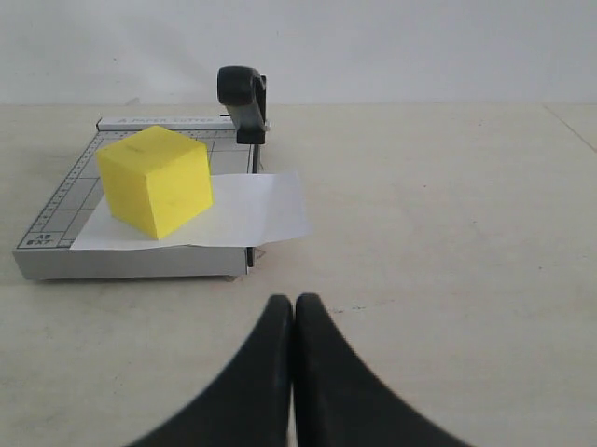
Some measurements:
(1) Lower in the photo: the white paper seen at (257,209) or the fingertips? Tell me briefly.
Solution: The fingertips are lower in the photo.
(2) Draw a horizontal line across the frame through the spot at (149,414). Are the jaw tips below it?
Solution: No.
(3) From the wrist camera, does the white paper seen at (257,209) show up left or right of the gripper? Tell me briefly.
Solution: Easy: left.
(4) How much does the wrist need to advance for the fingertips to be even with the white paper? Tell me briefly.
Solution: 0.271 m more.
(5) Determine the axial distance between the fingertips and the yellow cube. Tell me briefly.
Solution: 0.223 m in the pointing direction.
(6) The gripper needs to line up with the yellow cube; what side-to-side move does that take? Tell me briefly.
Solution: About 0.099 m to the left, I think.
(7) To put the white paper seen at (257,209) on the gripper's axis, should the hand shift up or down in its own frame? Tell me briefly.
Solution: Move the gripper down.
